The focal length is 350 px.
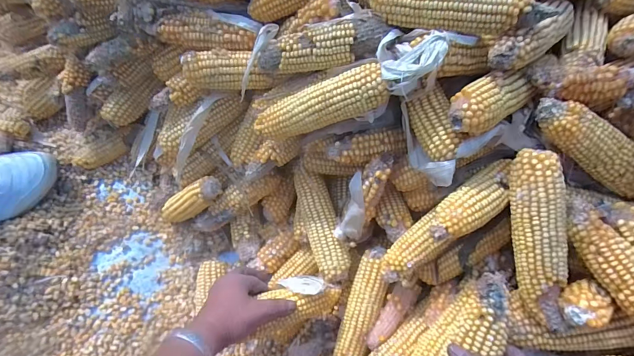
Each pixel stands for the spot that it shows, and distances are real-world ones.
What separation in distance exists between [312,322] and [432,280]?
0.20 meters

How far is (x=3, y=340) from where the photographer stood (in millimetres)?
487

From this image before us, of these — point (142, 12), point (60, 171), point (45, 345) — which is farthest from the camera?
point (60, 171)

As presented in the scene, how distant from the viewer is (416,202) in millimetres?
476

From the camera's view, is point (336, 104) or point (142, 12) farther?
point (142, 12)

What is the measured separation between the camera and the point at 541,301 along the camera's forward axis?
36.6cm

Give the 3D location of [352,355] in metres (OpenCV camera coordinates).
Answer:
(0.049, 0.249, 0.484)

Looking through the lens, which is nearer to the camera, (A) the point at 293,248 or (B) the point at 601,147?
(B) the point at 601,147

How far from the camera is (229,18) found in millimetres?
450

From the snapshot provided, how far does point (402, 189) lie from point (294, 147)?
15.8cm

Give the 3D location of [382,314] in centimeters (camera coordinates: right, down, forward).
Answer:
(9.1, 19.2, 48.6)

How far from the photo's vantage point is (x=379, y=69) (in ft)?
1.23

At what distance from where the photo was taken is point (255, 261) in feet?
1.83

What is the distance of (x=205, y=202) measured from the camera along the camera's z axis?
1.761 ft

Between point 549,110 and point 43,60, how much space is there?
738 millimetres

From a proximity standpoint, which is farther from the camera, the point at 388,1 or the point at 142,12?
the point at 142,12

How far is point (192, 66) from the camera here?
44.5cm

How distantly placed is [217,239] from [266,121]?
27.8 cm

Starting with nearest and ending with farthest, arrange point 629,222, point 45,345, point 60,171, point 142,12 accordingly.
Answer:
point 629,222
point 142,12
point 45,345
point 60,171

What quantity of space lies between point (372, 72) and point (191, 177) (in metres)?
0.33

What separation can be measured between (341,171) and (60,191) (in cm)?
48.9

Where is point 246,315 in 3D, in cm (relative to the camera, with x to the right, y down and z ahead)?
(-8.0, 15.7, 39.2)

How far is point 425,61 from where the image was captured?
34.8 centimetres
